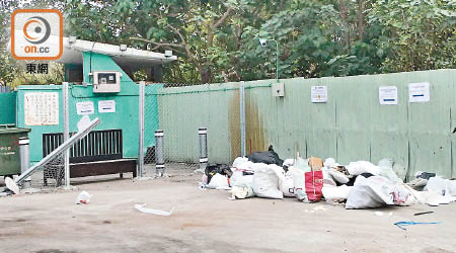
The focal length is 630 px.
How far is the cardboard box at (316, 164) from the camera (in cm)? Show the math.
Opposite edges: (308, 163), (323, 163)
Real size: about 25.0 cm
Apparent size = 323 - 308 = 15 px
Distance from the camera = focal length * real size / apparent size = 630 * 25.0 / 15 = 1050.0 cm
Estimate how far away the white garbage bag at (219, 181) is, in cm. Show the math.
Opposite edges: (206, 185), (229, 185)
Real size: about 38.5 cm
Apparent size = 229 - 206 = 23 px
Distance from the camera = focal length * real size / apparent size = 630 * 38.5 / 23 = 1054.6 cm
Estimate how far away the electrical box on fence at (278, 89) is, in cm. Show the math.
Opposite edges: (278, 82), (278, 96)
Real size: about 29.5 cm
Apparent size = 96 - 82 = 14 px
Distance from the camera = focal length * real size / apparent size = 630 * 29.5 / 14 = 1327.5 cm
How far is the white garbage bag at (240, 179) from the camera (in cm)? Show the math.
Opposite edges: (230, 179), (252, 179)
Real size: about 37.0 cm
Apparent size = 252 - 230 = 22 px
Distance from the camera = focal length * real size / apparent size = 630 * 37.0 / 22 = 1059.5 cm
